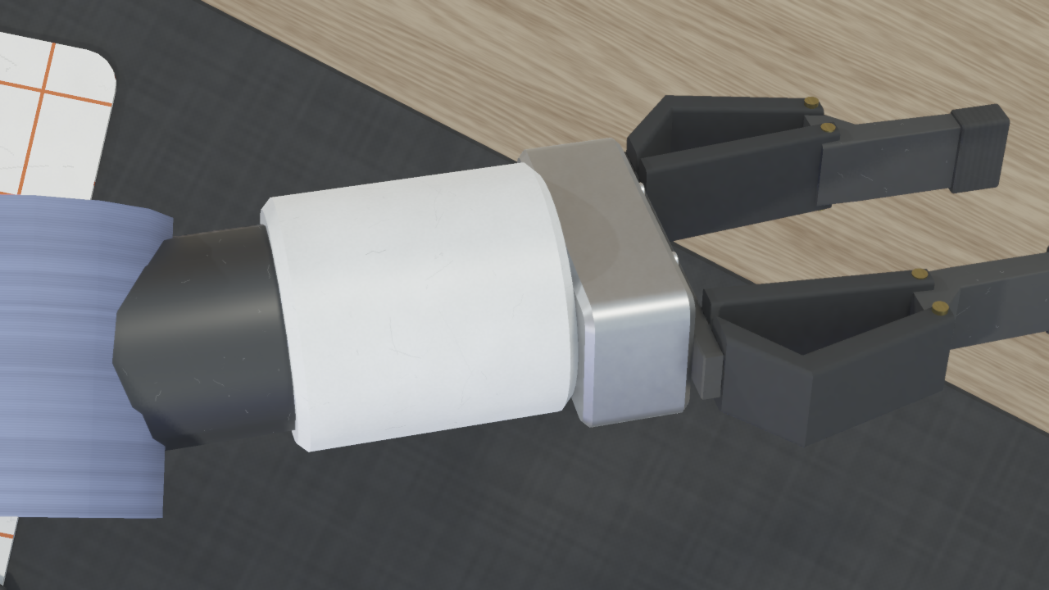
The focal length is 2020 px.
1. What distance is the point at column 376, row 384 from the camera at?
547 mm.
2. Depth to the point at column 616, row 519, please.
792 mm.
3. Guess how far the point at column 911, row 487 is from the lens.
797 mm.
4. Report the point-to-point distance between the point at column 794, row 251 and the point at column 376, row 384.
1110 mm.
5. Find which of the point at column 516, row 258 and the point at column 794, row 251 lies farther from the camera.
The point at column 794, row 251.
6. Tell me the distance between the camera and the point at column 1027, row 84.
1645 mm.
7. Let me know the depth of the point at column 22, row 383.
522 mm.
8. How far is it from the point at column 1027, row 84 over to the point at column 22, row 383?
1261 mm.
